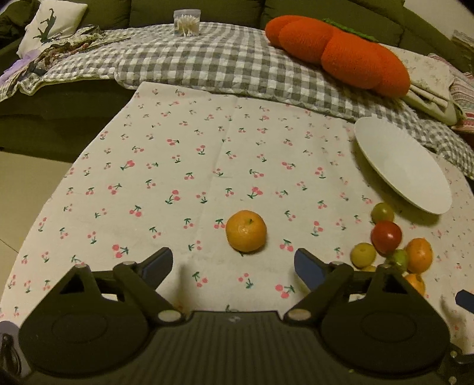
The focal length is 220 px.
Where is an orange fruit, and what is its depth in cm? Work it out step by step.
Location: (246, 229)
Edge pixels: (241, 210), (251, 251)
Apparent size = sqrt((251 - 241)^2 + (251 - 210)^2) = 42 px
Real size ≈ 3.6 cm
Depth = focal length * real size / apparent size = 220 * 3.6 / 42 = 18.9 cm
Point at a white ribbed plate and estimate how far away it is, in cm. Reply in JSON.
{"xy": [403, 163], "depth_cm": 30.9}
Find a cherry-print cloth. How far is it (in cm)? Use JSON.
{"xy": [181, 159], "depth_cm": 25.7}
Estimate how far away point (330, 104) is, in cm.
35.4
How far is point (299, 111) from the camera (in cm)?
35.8
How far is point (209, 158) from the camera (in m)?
0.26
